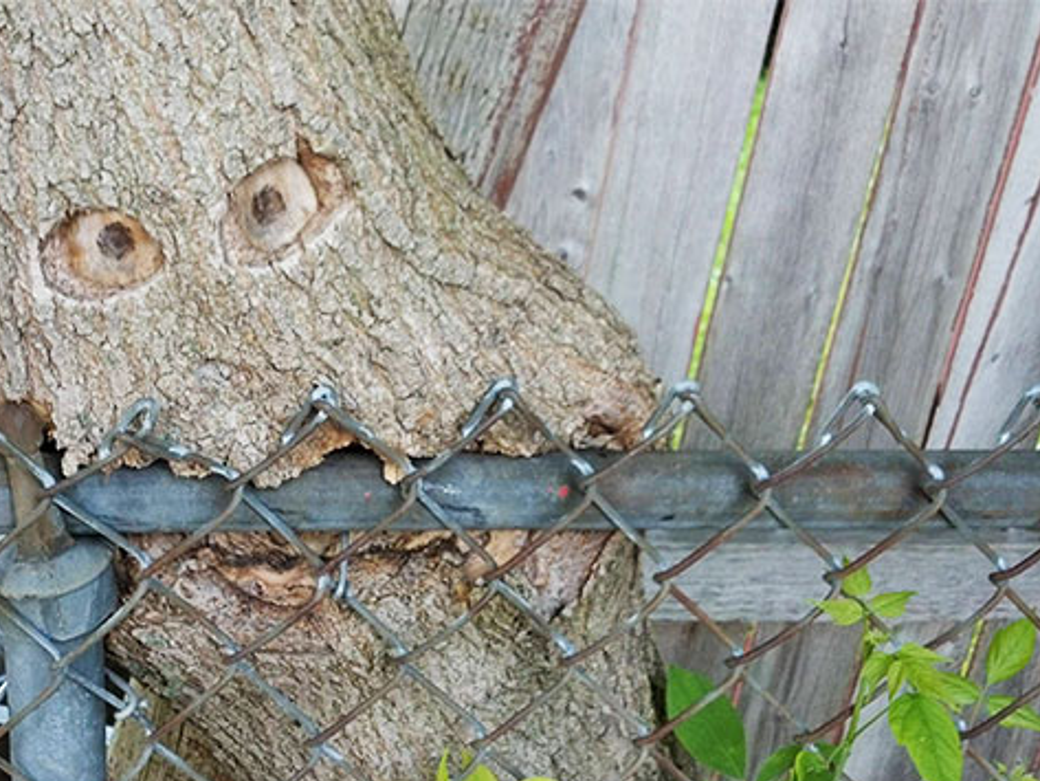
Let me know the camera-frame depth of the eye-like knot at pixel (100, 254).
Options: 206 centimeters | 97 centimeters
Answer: 97 centimeters
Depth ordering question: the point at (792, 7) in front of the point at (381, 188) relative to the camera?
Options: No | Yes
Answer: No
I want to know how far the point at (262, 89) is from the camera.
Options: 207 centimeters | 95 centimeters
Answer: 95 centimeters
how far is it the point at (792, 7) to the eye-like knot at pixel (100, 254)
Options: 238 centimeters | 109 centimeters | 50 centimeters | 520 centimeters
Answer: 50 centimeters
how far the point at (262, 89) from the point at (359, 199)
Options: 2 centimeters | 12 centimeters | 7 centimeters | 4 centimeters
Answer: 7 centimeters
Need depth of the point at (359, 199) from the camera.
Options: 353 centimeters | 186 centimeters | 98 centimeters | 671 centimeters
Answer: 98 centimeters
